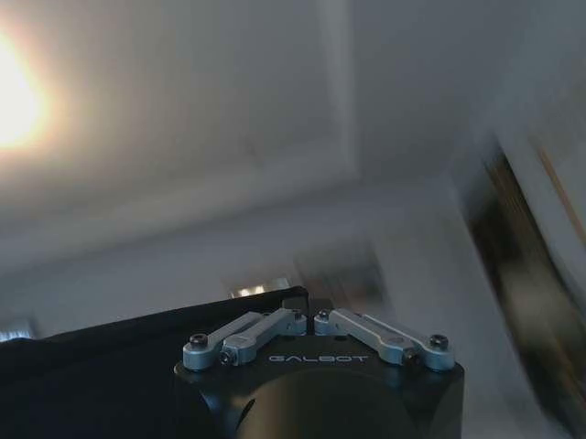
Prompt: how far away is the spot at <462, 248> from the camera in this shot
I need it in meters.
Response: 2.880m or so.

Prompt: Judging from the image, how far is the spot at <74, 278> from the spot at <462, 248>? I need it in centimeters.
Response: Estimated: 324.5cm.

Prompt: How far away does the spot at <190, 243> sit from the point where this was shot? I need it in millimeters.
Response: Estimated at 2990mm.

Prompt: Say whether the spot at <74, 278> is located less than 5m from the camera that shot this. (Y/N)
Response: Y

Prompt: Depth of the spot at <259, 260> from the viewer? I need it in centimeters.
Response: I'd estimate 297.1cm.

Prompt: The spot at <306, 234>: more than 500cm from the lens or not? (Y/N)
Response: N

